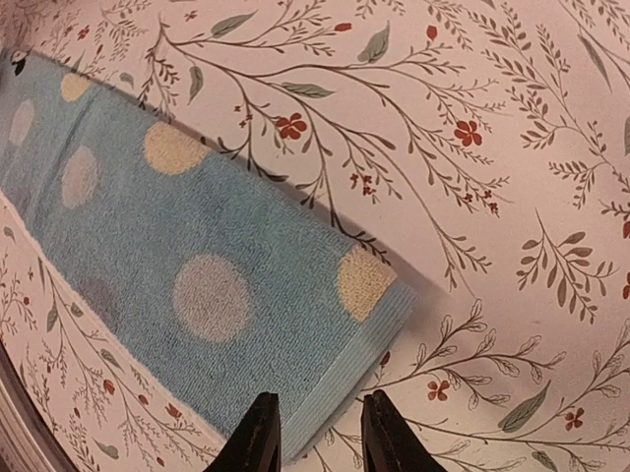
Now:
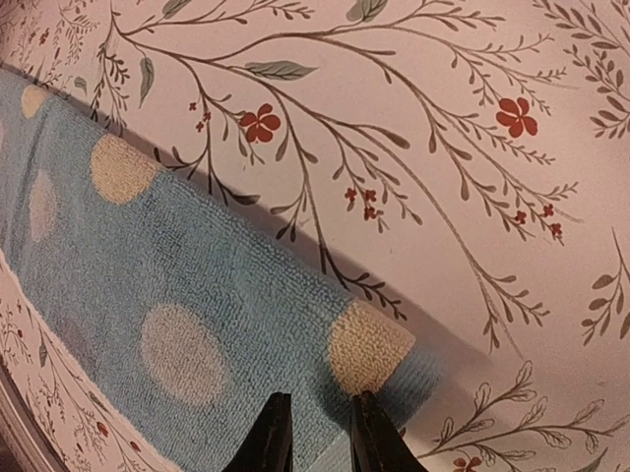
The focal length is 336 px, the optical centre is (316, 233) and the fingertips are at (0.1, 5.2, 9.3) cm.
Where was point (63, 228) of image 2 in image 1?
[102, 197]
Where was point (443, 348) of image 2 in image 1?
[416, 285]
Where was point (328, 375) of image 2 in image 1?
[335, 298]
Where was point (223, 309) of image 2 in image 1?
[255, 256]
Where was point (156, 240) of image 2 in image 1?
[203, 203]
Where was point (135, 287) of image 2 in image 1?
[175, 243]
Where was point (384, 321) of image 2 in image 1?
[376, 260]
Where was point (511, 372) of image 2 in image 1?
[466, 307]
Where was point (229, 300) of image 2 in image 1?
[261, 249]
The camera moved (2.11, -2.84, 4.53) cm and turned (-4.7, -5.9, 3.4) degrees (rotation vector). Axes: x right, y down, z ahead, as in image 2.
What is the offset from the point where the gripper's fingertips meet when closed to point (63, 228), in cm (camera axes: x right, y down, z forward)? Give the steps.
Same point in image 1: (102, 197)
Lens distortion: too large to triangulate
Estimated depth ~ 14.7 cm
Right of the camera ~ -13.8 cm
Down from the camera ~ -0.3 cm
Offset = (right, down, depth) - fingertips = (-13.8, -0.3, 14.7) - (0.1, 5.2, 9.3) = (-13.9, -5.5, 5.4) cm
Between the fingers? no
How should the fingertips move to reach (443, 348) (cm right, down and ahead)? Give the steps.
Same point in image 1: (416, 285)
Lens distortion: large, but it mostly cancels out here
Corrected for the turn = (416, 285) rotated by (4.7, 5.9, -3.4) degrees = (456, 251)
Disparity in y = 251 - 348 = -97 px
Pixels from centre = 251 - 233 = 18 px
Depth = (focal length * move down - pixels from centre * move ahead) / disparity = (336 * (-2.84) - 18 * 4.53) / (-97) = (-954.24 - 81.54) / (-97) = -1035.78 / (-97) = 10.7 cm
Right of the camera ~ 4.4 cm
Down from the camera ~ 4.0 cm
Offset = (right, down, depth) - fingertips = (4.4, 4.0, 10.7) - (0.1, 5.2, 9.3) = (4.3, -1.2, 1.4) cm
Between the fingers? no
